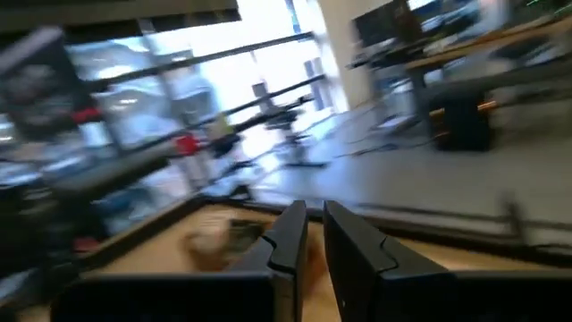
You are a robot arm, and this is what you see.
In the actual world, pixel (152,78) is how far from pixel (404,241), in m? Answer in JSON. -> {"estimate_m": 4.07}
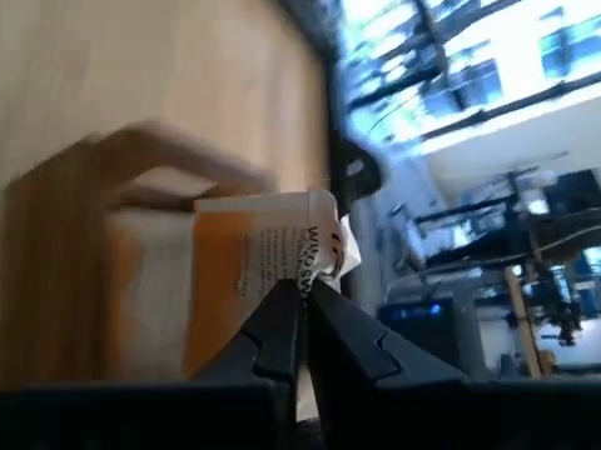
In the actual world, pixel (313,320) is how far from pixel (200,65), in m? Answer in JSON. -> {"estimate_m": 0.21}
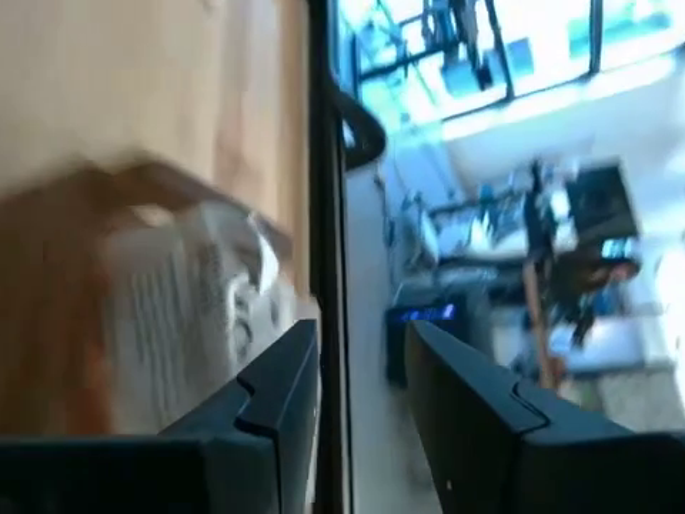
In the actual world, pixel (578,70) is how far from pixel (229,177), in m? Answer in JSON. -> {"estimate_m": 4.05}
